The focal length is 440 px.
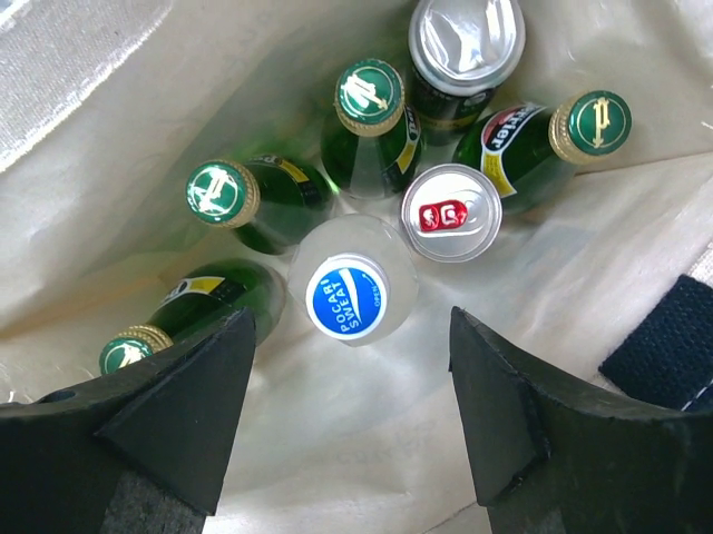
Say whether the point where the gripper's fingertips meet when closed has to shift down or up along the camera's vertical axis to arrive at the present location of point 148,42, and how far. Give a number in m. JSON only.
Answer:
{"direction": "up", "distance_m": 0.084}

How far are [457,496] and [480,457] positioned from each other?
45 millimetres

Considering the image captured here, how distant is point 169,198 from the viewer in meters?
0.24

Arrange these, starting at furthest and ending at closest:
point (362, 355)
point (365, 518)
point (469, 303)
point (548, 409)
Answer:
point (362, 355) → point (469, 303) → point (365, 518) → point (548, 409)

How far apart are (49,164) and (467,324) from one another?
14.3 centimetres

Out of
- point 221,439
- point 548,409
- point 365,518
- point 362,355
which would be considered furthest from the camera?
point 362,355

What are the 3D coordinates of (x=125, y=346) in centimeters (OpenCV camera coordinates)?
(-10.0, 3.4, 18.2)

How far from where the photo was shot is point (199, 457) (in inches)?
4.00

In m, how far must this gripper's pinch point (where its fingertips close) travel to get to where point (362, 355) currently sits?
0.14

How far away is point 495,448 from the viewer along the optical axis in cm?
9.4

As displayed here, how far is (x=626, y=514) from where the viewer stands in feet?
0.17

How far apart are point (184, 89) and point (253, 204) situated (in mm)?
49

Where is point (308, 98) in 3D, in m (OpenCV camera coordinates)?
(-0.035, -0.102, 0.269)

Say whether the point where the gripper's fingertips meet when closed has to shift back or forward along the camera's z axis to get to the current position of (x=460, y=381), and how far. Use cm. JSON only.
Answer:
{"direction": "back", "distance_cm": 2.0}

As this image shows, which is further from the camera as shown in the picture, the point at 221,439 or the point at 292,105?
the point at 292,105

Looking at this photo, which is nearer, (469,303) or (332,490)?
(332,490)

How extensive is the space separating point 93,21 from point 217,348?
93 mm

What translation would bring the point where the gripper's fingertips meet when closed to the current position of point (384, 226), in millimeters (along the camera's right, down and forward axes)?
(15, -37, 59)

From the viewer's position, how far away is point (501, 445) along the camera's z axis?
0.293ft

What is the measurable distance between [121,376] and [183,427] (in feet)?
0.06

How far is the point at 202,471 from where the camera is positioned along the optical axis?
0.10m

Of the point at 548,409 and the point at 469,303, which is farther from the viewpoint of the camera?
the point at 469,303

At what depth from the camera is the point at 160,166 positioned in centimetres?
19.1

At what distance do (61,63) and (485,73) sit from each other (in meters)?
0.17

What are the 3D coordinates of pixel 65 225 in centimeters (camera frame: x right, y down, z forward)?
(-11.6, -1.5, 16.8)

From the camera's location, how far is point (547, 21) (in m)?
0.21

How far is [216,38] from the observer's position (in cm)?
15.1
